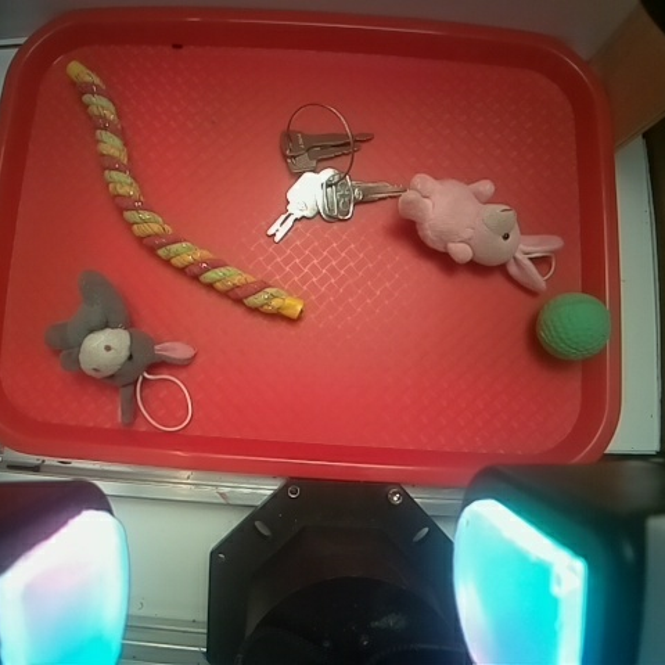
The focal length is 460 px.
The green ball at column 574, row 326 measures 42 millimeters across.
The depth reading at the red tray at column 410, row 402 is 287 millimeters.
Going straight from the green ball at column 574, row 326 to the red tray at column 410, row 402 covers 107 millimeters.
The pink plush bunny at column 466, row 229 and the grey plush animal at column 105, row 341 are 221 millimeters apart.
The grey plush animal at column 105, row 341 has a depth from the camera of 257 millimeters.
